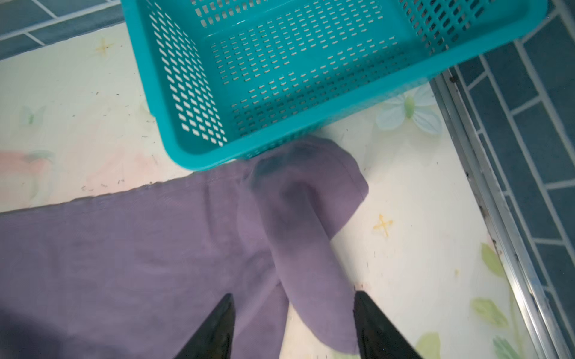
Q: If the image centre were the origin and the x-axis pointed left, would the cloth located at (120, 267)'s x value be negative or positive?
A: positive
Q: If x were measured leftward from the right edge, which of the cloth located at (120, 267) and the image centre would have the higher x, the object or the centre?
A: the object
